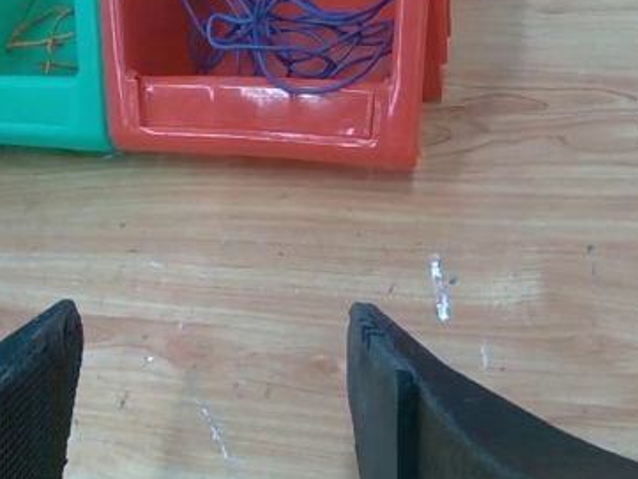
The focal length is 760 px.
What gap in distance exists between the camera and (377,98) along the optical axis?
25.9cm

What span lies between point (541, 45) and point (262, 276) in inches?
5.92

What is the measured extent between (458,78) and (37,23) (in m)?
0.224

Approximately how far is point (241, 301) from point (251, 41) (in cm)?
9.6

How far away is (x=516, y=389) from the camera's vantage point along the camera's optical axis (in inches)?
9.46

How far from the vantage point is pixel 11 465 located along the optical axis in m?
0.100

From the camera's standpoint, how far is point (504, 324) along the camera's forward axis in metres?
0.253

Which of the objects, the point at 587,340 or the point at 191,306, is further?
the point at 191,306

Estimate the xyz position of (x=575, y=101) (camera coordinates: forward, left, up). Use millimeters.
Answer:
(299, -97, 53)

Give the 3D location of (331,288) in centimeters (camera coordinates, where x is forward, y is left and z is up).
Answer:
(27.2, -0.4, -1.7)

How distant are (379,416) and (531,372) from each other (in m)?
0.139

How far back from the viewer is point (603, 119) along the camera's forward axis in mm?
292

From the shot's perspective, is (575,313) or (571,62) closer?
(575,313)

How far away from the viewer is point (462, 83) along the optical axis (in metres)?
0.315

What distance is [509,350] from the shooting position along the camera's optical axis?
0.247 meters

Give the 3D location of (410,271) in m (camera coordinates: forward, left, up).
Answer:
(0.271, -0.031, -0.011)

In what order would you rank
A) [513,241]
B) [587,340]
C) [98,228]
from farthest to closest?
[98,228] > [513,241] > [587,340]

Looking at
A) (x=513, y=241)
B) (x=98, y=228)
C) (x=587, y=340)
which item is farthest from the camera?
(x=98, y=228)

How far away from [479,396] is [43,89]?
0.817 feet

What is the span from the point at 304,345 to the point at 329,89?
0.088m

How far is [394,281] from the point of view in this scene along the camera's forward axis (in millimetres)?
269

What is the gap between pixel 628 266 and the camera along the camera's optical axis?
25.6cm

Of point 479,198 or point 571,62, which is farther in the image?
point 571,62
